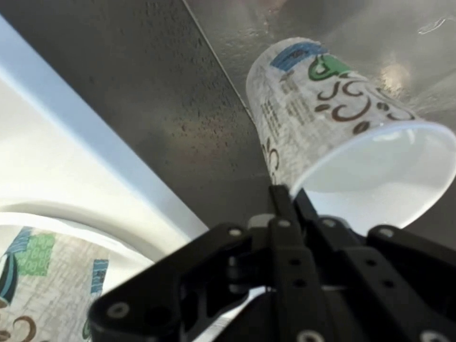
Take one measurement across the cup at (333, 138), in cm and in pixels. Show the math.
Real size ≈ 13.0 cm
Opposite edges: (246, 80), (433, 204)
Size in pixels = √((433 − 246)² + (204 − 80)²) = 224 px
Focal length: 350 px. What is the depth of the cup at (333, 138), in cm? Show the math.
Distance from the camera = focal length × real size / size in pixels = 350 × 13.0 / 224 = 20.3 cm
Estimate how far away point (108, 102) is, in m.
0.180
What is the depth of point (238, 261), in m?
0.117
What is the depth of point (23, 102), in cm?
14.2
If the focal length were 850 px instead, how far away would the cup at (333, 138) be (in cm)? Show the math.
Distance from the camera = focal length × real size / size in pixels = 850 × 13.0 / 224 = 49.3 cm
